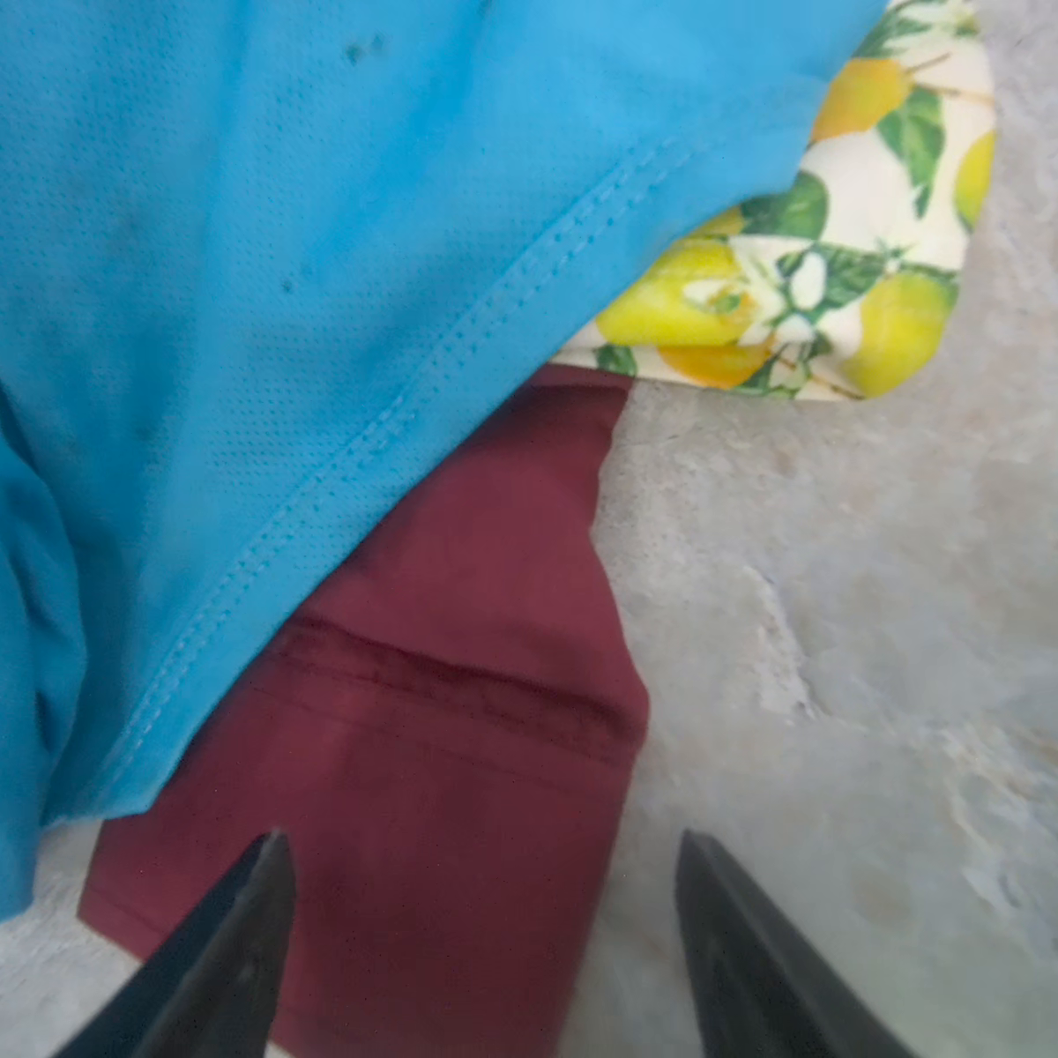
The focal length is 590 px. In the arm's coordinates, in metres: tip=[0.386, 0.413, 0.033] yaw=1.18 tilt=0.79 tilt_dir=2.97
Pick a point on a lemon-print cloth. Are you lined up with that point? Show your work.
Lemon-print cloth: pixel (802, 299)
Where the gripper would land, going straight down: (483, 860)
Gap right in the image ≈ 0.056 m
Gap up in the image ≈ 0.079 m
Image right, in the arm's axes = (cos(yaw), sin(yaw)) = (cos(1.18), sin(1.18)) = (0.381, 0.925)
Image up, in the arm's axes = (-sin(yaw), cos(yaw)) = (-0.925, 0.381)
Move = gap right · image right + gap up · image up = 0.056 · (0.381, 0.925) + 0.079 · (-0.925, 0.381) = (-0.052, 0.082) m
New position = tip + move = (0.386, 0.413) + (-0.052, 0.082) = (0.334, 0.495) m
Distance to move = √((-0.052)² + 0.082²) = 0.097 m
Lined up (within 0.02 m)? 0.097 ≥ 0.02, so no
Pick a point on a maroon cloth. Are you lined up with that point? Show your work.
Maroon cloth: pixel (432, 725)
Where the gripper would land, going straight down: (483, 860)
Gap right in the image ≈ -0.008 m
Gap up in the image ≈ 0.020 m
Image right, in the arm's axes = (cos(yaw), sin(yaw)) = (cos(1.18), sin(1.18)) = (0.381, 0.925)
Image up, in the arm's axes = (-sin(yaw), cos(yaw)) = (-0.925, 0.381)
Move = gap right · image right + gap up · image up = -0.008 · (0.381, 0.925) + 0.020 · (-0.925, 0.381) = (-0.022, 0.000) m
New position = tip + move = (0.386, 0.413) + (-0.022, 0.000) = (0.364, 0.413) m
Distance to move = √((-0.022)² + 0.000²) = 0.022 m
Lined up (within 0.02 m)? 0.022 ≥ 0.02, so no
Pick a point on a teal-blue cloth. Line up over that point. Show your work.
Teal-blue cloth: pixel (126, 273)
Where the gripper would land, going straight down: (483, 860)
Gap right in the image ≈ -0.055 m
Gap up in the image ≈ 0.091 m
Image right, in the arm's axes = (cos(yaw), sin(yaw)) = (cos(1.18), sin(1.18)) = (0.381, 0.925)
Image up, in the arm's axes = (-sin(yaw), cos(yaw)) = (-0.925, 0.381)
Move = gap right · image right + gap up · image up = -0.055 · (0.381, 0.925) + 0.091 · (-0.925, 0.381) = (-0.105, -0.016) m
New position = tip + move = (0.386, 0.413) + (-0.105, -0.016) = (0.281, 0.397) m
Distance to move = √((-0.105)² + (-0.016)²) = 0.106 m
Lined up already (within 0.02 m)? 0.106 ≥ 0.02, so no
